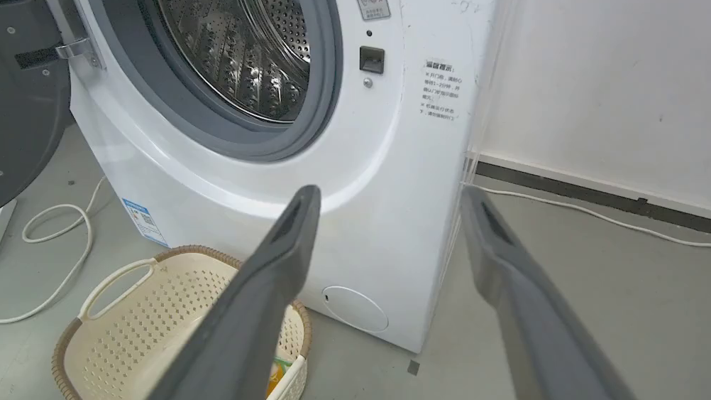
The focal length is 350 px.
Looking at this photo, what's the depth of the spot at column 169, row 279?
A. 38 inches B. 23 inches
B. 23 inches
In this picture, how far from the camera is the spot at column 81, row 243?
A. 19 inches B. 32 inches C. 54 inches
B. 32 inches
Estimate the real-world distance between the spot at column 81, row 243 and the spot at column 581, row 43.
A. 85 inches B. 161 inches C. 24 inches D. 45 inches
D. 45 inches
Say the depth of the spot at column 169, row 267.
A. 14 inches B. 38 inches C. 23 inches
C. 23 inches
